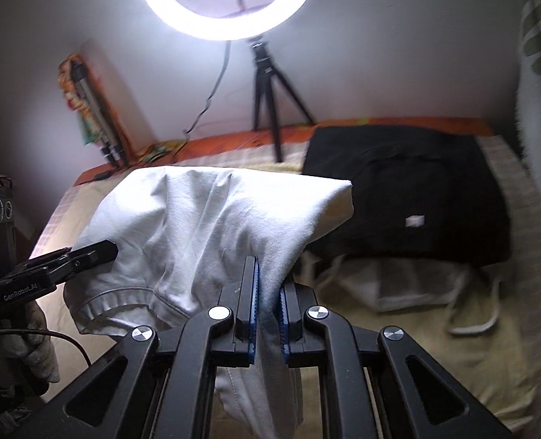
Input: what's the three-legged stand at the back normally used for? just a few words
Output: holding up a light or camera
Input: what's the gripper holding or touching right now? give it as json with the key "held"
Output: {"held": "white cloth"}
Input: How far back from the lens is the point at column 468, row 311?
Output: Its depth is about 19.5 centimeters.
Input: depth from camera for the small tripod at column 269, row 95
Output: I'd say 38.0 centimeters.
Input: Tell me the distance between the camera and the point at column 95, row 157.
Output: I'd say 62.6 centimeters.
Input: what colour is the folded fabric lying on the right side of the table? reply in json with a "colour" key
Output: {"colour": "black"}
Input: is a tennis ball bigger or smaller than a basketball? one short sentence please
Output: a tennis ball is smaller than a basketball.
Input: The black garment at column 414, row 197 is less than 32 centimeters from camera, true? Yes or no?
Output: Yes.
